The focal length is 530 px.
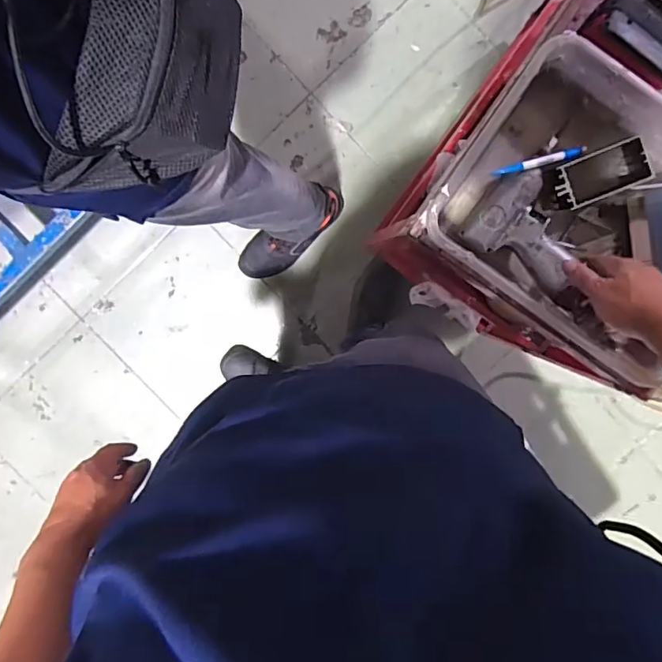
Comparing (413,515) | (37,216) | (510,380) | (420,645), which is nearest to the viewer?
(420,645)

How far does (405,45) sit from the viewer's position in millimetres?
1254

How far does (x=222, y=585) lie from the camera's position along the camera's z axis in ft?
0.752

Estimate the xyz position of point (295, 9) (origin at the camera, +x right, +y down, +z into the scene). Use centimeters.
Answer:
(-8.8, -79.7, 125.8)

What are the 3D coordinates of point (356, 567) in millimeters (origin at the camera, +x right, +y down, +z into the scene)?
(10, 97, 229)

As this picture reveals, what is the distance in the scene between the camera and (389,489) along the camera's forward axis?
271 millimetres

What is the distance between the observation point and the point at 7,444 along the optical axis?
1.410 metres

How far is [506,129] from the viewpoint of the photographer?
65.0 centimetres

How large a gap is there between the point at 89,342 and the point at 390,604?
132.3 centimetres

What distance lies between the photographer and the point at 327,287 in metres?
1.351

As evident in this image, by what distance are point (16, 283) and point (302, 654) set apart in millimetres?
1205

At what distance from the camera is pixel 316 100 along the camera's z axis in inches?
50.53

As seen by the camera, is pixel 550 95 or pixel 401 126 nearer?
pixel 550 95

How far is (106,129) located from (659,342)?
1.637 feet

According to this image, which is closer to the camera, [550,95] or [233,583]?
[233,583]

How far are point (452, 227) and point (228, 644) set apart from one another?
0.561 metres

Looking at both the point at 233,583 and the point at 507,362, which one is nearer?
the point at 233,583

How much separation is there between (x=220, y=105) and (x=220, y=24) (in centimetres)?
6.6

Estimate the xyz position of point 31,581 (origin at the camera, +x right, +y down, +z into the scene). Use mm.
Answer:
(-263, 217, 480)

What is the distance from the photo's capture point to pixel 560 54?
0.587 metres

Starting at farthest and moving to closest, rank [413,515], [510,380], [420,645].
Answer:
[510,380], [413,515], [420,645]

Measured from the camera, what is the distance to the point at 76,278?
4.410 ft

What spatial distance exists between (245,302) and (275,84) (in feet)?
1.791
